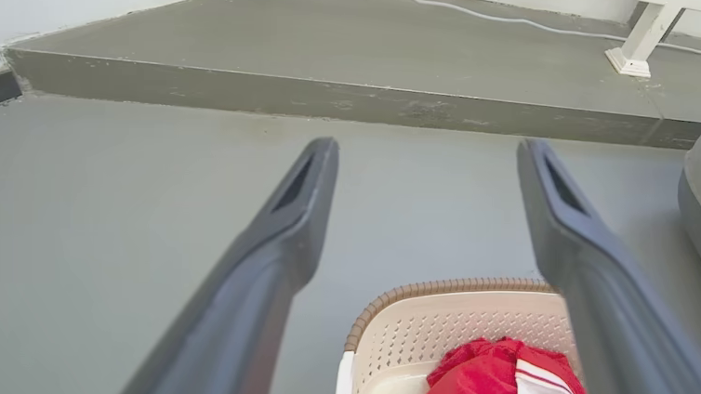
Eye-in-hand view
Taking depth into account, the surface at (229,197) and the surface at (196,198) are 1.5 inches apart.
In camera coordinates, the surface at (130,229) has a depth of 22.0 inches.
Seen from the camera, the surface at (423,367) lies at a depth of 19.5 inches.
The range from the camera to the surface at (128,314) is 19.8 inches.
